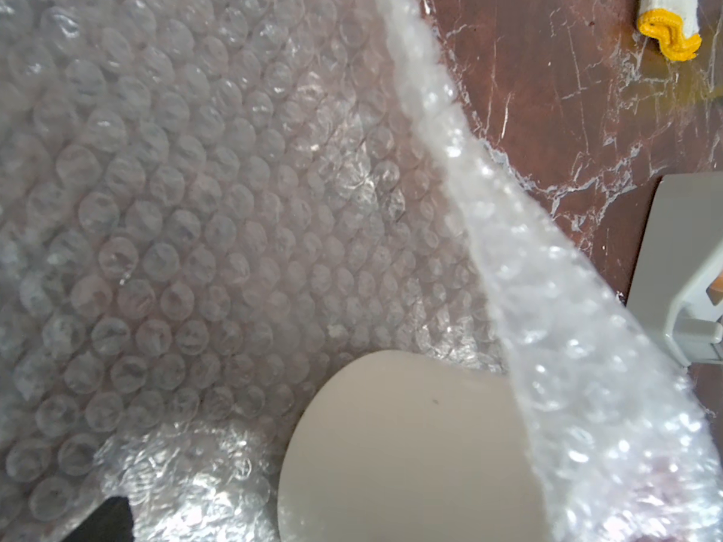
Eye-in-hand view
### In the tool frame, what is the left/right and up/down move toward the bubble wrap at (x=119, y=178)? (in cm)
Left 4.9 centimetres, then up 6.4 centimetres

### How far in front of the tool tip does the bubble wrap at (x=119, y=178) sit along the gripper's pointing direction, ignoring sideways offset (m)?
~0.044 metres

